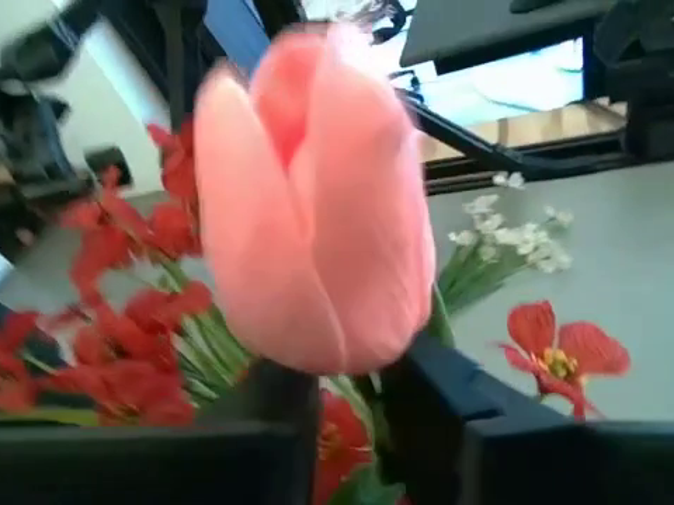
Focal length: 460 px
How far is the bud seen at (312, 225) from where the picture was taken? 7 cm.
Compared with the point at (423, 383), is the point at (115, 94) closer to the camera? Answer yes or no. No.
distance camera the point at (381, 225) 8 cm.
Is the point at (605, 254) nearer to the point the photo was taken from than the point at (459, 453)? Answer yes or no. No.
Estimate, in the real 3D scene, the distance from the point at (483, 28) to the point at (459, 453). 93 cm.
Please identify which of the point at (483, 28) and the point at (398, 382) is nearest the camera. The point at (398, 382).
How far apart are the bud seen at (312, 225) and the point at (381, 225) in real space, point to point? 1 cm.
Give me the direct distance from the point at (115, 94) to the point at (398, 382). 311 cm.
